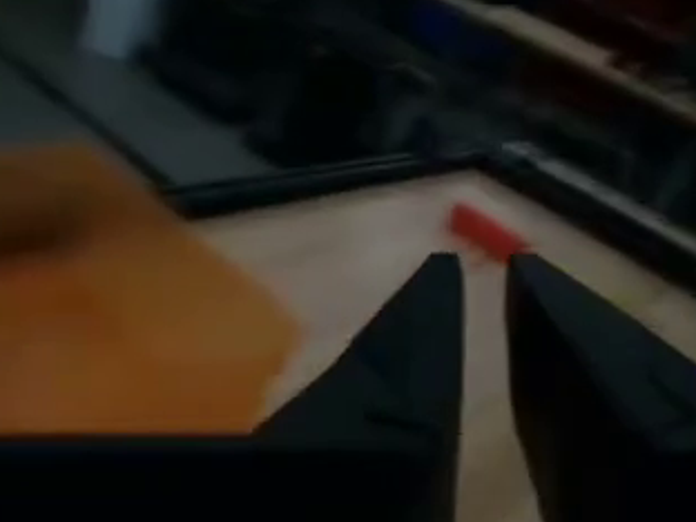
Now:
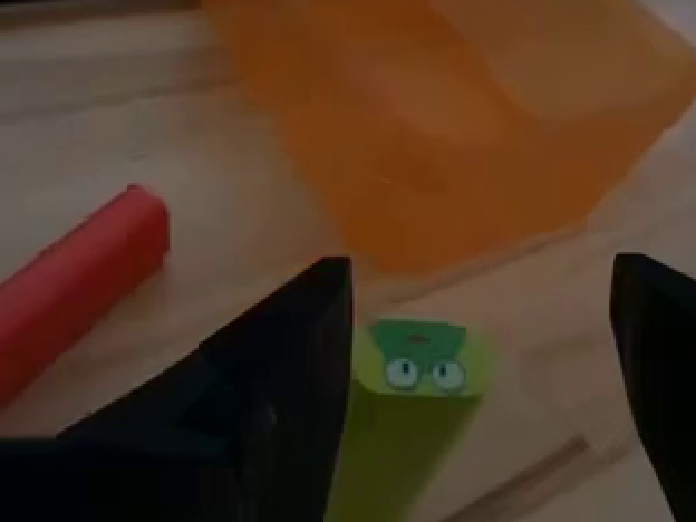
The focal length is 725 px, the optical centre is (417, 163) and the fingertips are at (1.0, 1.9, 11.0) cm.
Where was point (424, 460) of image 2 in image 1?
out of view
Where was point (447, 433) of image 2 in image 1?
out of view
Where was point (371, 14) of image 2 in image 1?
[18, 295]
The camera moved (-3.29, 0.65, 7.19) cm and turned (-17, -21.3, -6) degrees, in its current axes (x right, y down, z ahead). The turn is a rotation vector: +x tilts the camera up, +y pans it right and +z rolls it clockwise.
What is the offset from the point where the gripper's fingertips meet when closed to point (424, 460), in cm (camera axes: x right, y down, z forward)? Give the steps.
Same point in image 1: out of view, so can't triangulate
Depth by eye ≈ 14.3 cm
Right of the camera = (x - centre x) × depth / focal length = (424 - 417) × 14.3 / 725 = 0.1 cm
Down from the camera = (y - centre y) × depth / focal length = (460 - 163) × 14.3 / 725 = 5.9 cm
From the fingertips = (right, down, depth) - fingertips = (0.1, 5.9, 14.3) - (1.0, 1.9, 11.0) = (-0.9, 4.0, 3.3) cm
Between the fingers? no
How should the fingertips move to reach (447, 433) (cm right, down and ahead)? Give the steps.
Same point in image 1: out of view, so can't triangulate
Depth by eye ≈ 13.6 cm
Right of the camera = (x - centre x) × depth / focal length = (447 - 417) × 13.6 / 725 = 0.6 cm
Down from the camera = (y - centre y) × depth / focal length = (433 - 163) × 13.6 / 725 = 5.1 cm
From the fingertips = (right, down, depth) - fingertips = (0.6, 5.1, 13.6) - (1.0, 1.9, 11.0) = (-0.4, 3.2, 2.6) cm
Between the fingers? no
